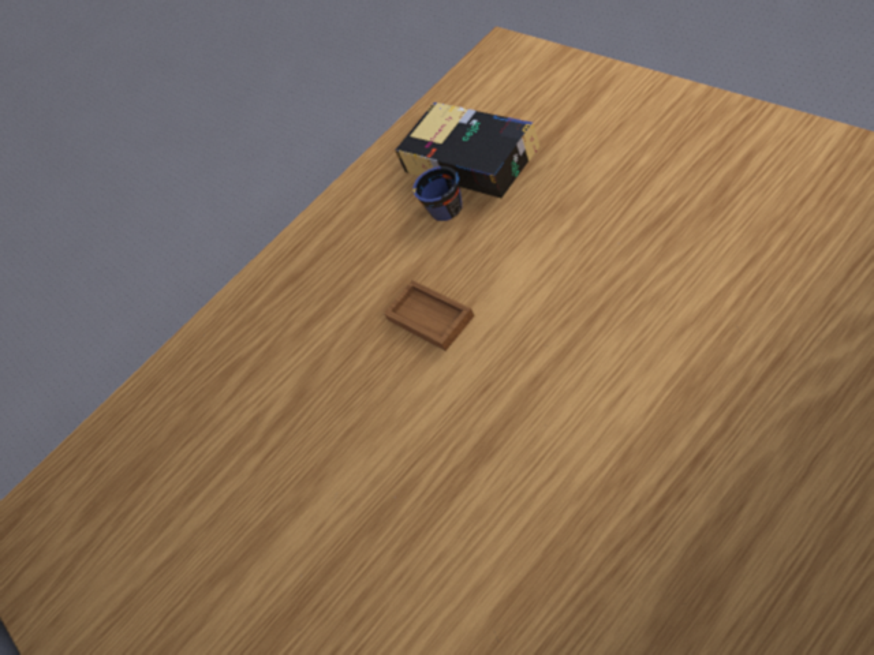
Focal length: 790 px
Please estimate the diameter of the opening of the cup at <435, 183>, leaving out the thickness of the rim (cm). 5
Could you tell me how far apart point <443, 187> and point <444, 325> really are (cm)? 19
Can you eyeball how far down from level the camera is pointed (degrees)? 50
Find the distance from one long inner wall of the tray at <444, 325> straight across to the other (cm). 4
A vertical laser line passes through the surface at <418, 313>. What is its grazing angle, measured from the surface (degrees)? 90
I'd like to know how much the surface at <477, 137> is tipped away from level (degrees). 0
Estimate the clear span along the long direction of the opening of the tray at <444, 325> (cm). 7
